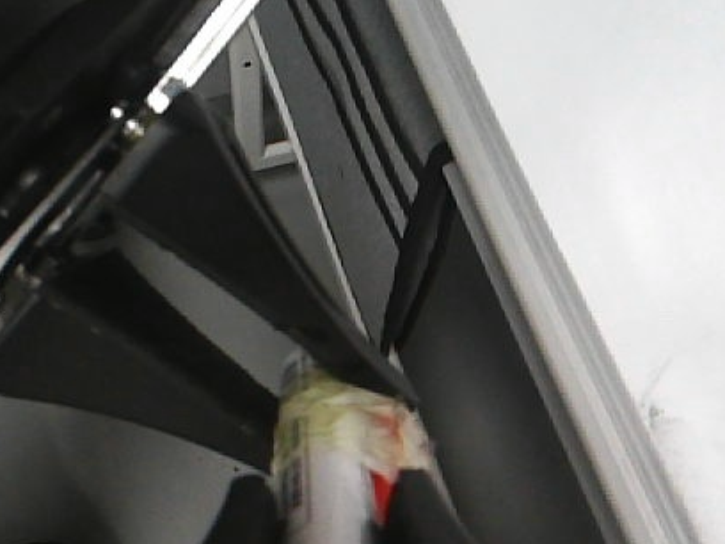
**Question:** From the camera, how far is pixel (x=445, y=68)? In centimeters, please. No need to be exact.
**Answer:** 32

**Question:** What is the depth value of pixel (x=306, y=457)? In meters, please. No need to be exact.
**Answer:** 0.12

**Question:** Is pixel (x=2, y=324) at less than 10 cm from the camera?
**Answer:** no

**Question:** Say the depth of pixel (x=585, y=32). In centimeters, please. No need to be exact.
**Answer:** 28

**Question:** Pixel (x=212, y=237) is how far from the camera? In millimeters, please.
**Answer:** 146

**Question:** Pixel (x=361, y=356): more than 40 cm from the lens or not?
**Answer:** no

